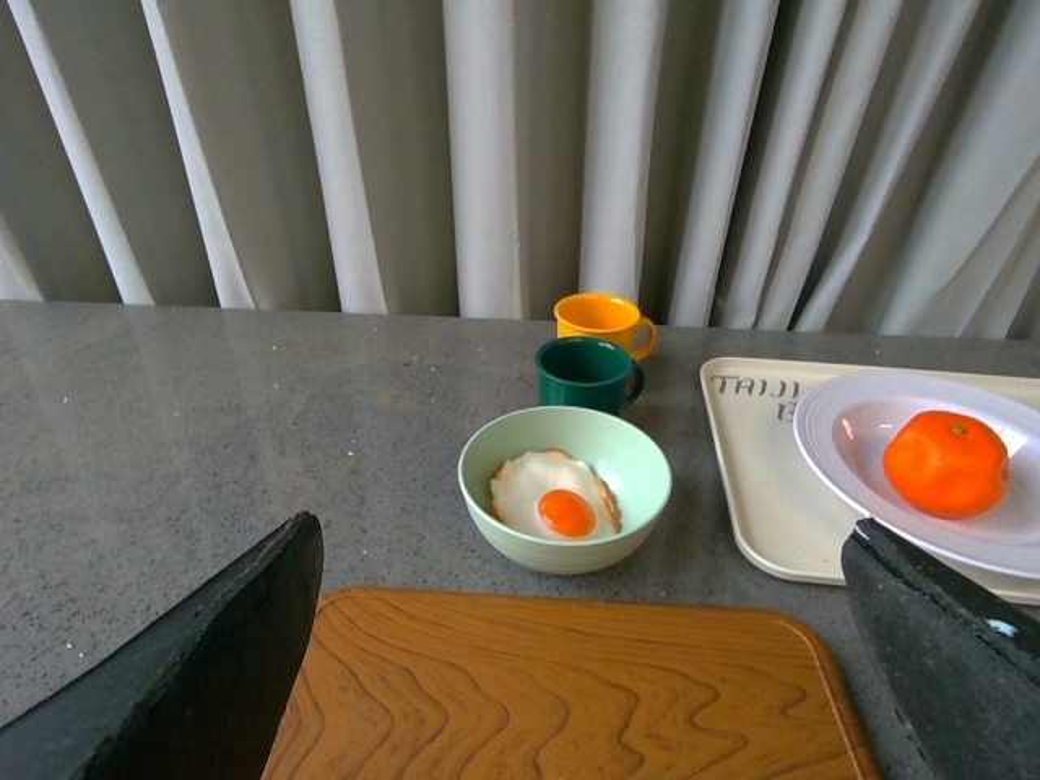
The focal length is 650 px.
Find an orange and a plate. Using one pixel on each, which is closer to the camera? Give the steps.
Orange: pixel (944, 462), depth ≈ 41.2 cm
Plate: pixel (850, 415), depth ≈ 52.6 cm
Depths: 41.2 < 52.6
Answer: orange
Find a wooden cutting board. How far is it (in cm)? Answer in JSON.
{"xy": [424, 683], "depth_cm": 31.6}
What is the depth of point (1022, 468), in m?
0.47
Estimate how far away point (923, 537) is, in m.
0.41
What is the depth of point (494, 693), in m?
0.31
